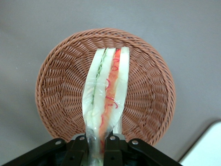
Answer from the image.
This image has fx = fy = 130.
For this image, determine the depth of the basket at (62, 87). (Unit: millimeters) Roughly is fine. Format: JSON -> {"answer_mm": 321}
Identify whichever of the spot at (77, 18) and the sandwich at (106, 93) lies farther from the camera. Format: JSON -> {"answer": "spot at (77, 18)"}
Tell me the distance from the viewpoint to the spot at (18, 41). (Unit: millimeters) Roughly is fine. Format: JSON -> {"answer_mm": 316}
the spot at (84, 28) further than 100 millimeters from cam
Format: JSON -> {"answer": true}
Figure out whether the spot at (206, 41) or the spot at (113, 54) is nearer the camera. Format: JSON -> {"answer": "spot at (113, 54)"}
